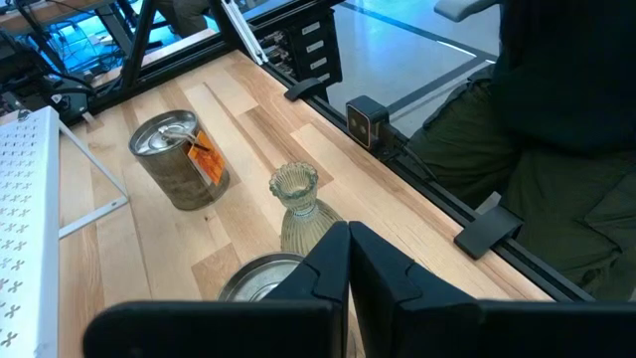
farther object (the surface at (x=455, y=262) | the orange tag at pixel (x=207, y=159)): the orange tag at pixel (x=207, y=159)
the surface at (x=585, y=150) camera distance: 58.2cm
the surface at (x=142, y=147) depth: 34.2cm
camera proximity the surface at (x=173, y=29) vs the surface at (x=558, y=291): the surface at (x=558, y=291)
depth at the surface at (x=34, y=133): 29.9cm
